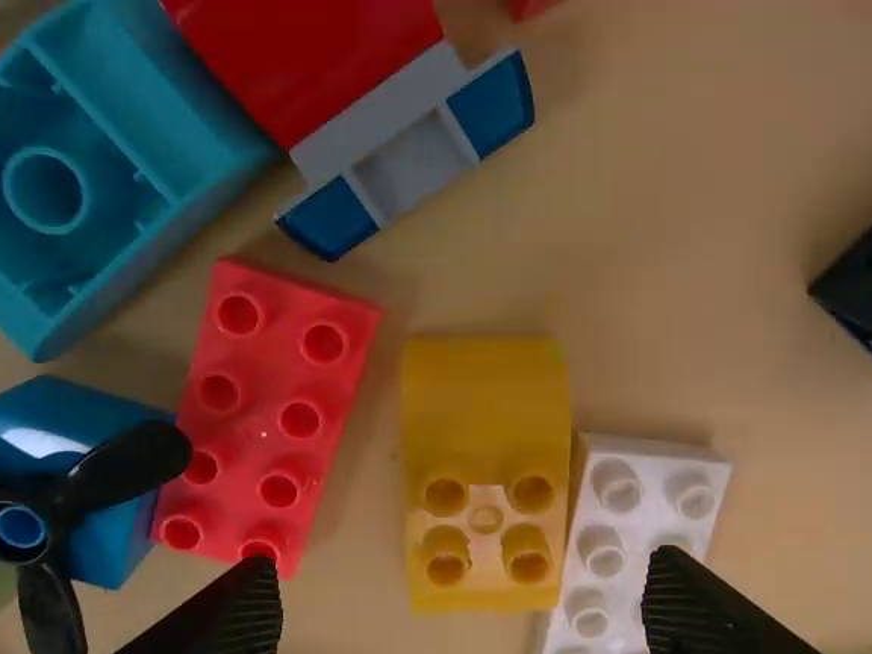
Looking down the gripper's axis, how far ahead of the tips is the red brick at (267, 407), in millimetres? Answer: About 32 mm.
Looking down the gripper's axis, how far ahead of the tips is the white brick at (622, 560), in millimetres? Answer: About 28 mm.
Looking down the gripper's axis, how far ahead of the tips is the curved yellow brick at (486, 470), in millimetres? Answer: About 23 mm.
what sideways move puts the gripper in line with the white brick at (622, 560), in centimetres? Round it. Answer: Right: 4 cm.
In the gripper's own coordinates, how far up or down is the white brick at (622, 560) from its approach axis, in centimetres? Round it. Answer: Down: 2 cm.
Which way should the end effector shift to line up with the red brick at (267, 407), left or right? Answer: Left.
